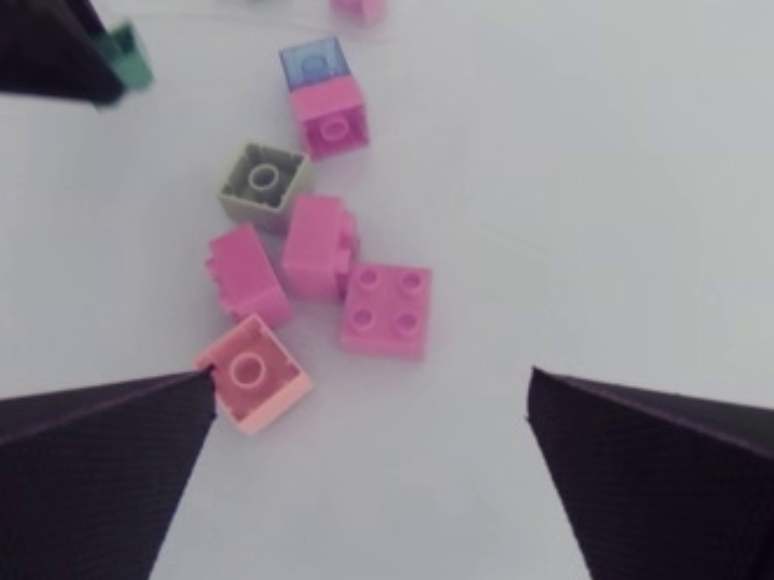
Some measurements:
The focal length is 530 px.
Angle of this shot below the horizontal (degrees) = 66 deg
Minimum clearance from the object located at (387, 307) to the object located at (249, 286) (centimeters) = 2 centimeters
